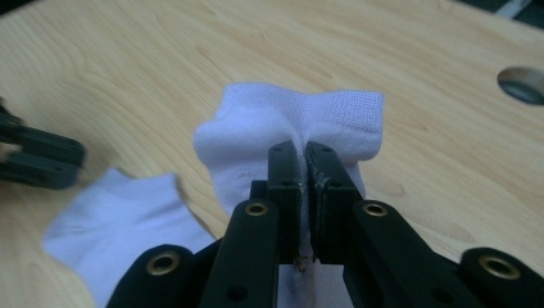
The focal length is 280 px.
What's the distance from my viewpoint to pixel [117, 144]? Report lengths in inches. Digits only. 9.8
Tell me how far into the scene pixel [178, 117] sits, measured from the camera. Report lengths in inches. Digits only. 10.3
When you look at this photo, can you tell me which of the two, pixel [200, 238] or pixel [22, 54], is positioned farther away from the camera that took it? pixel [22, 54]
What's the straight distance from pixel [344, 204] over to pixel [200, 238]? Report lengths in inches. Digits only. 5.6
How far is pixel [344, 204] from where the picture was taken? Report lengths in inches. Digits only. 3.0
